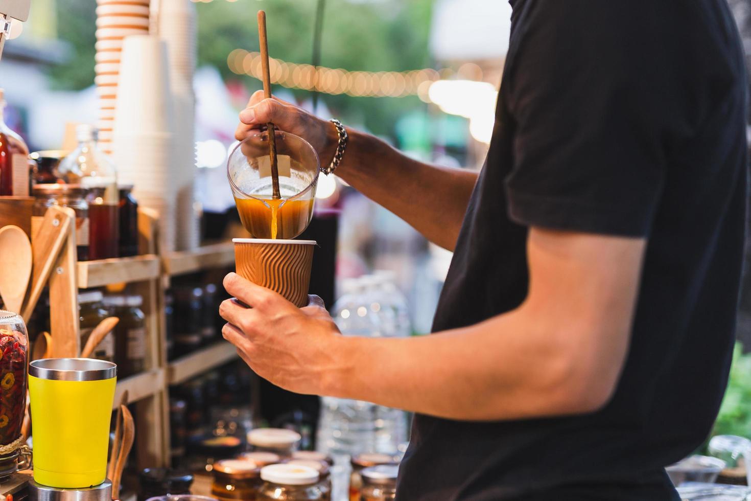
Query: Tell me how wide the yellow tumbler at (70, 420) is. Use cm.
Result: 7.5 centimetres
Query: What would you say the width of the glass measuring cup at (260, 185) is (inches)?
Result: 3.3 inches
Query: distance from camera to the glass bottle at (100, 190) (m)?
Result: 1.446 metres
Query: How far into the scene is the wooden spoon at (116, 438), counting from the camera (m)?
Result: 1.269 metres
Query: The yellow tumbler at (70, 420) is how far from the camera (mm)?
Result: 1135 millimetres
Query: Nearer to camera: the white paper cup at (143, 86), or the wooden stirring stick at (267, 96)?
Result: the wooden stirring stick
